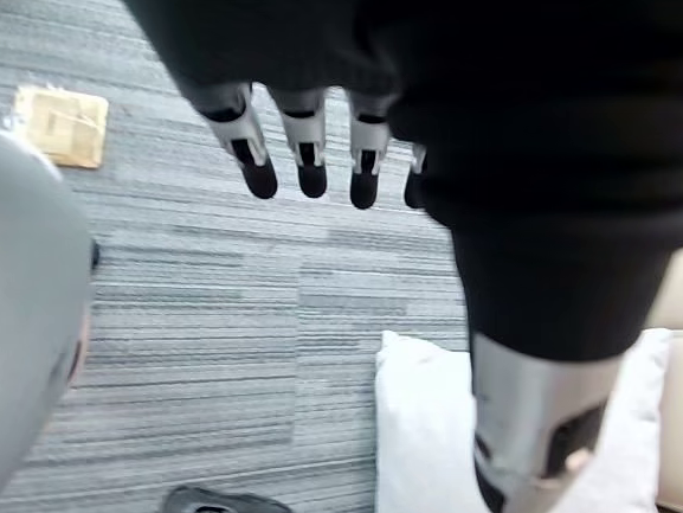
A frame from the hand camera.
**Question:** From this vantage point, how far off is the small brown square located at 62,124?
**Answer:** 510 mm

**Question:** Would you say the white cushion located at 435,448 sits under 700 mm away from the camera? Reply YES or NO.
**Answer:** YES

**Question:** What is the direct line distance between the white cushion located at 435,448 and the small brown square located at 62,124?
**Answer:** 644 mm

